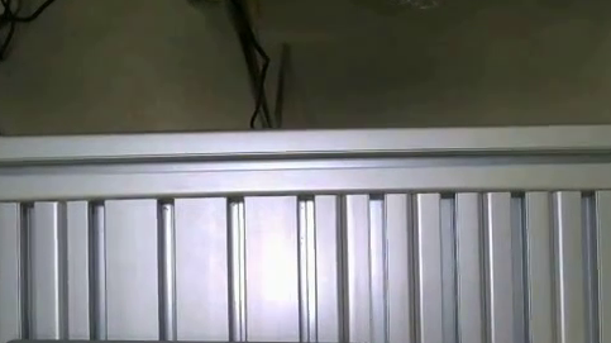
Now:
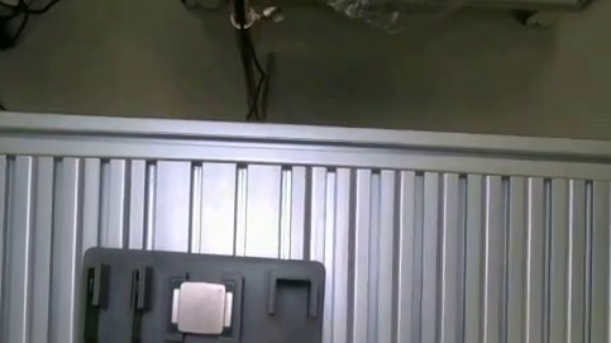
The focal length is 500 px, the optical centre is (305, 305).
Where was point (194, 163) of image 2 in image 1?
[162, 199]
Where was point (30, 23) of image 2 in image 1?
[19, 32]
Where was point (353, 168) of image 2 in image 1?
[410, 191]
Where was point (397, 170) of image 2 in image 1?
[481, 189]
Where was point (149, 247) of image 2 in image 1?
[102, 333]
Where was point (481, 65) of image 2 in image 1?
[530, 39]
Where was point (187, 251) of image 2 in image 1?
[159, 337]
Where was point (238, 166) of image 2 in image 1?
[229, 200]
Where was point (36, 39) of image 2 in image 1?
[25, 50]
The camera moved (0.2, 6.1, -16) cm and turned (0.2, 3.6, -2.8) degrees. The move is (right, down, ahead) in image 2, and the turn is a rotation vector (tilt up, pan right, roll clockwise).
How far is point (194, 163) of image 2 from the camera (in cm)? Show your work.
Match in image 1: (162, 199)
Lens distortion: small
With the camera's turn undone = (162, 199) rotated by (-0.2, -3.6, 2.8) degrees = (133, 191)
Parallax in x = 133 − 194 = -61 px
Pixels from centre = 133 − 305 = -172 px
Depth = (focal length × move right − pixels from centre × move ahead) ÷ parallax = (500 × 0.2 − (-172) × (-16)) ÷ (-61) = (100 − 2752) ÷ (-61) = -2652 ÷ (-61) = 43.5 cm
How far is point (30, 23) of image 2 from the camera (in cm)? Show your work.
Match in image 1: (19, 32)
Lens distortion: small
With the camera's turn undone = (19, 32) rotated by (-0.2, -3.6, 2.8) degrees = (-9, 9)
Parallax in x = -9 − 30 = -39 px
Pixels from centre = -9 − 305 = -314 px
Depth = (focal length × move right − pixels from centre × move ahead) ÷ parallax = (500 × 0.2 − (-314) × (-16)) ÷ (-39) = (100 − 5024) ÷ (-39) = -4924 ÷ (-39) = 126.3 cm
